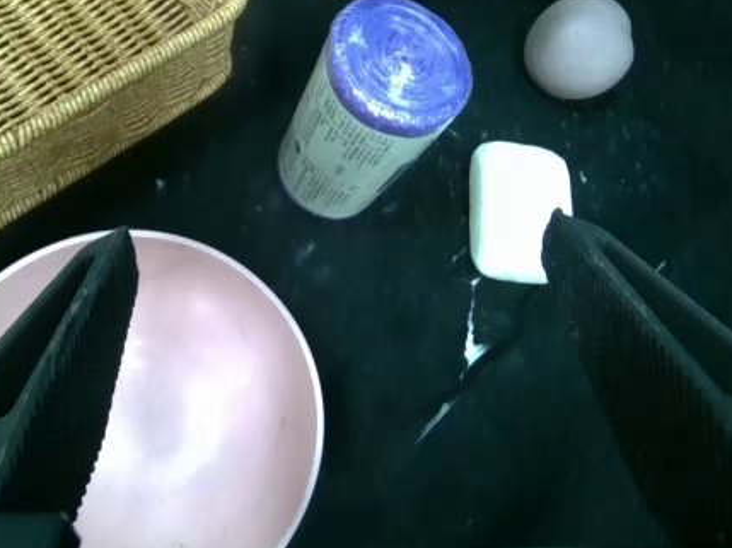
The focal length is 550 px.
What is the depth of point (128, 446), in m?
0.27
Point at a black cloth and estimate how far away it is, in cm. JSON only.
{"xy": [705, 151], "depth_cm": 40.3}
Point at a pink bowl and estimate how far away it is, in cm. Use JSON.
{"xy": [209, 463], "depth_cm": 26.8}
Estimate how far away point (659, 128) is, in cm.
39.9
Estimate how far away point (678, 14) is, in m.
0.44
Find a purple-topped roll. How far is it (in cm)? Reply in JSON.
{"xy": [391, 82], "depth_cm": 22.0}
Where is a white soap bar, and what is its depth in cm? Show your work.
Location: (519, 180)
Edge pixels: (520, 145), (520, 282)
Apparent span = 282 - 145 = 137 px
Real span ≈ 8.6 cm
Depth = focal length × real span / apparent span = 550 × 8.6 / 137 = 34.5 cm
